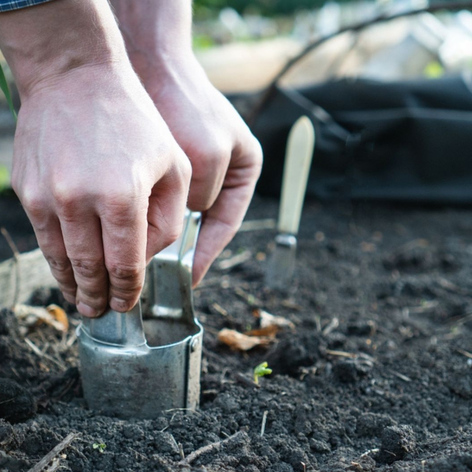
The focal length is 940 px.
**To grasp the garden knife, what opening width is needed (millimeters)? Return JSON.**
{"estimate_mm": 21}

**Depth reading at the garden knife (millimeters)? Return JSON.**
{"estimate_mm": 906}

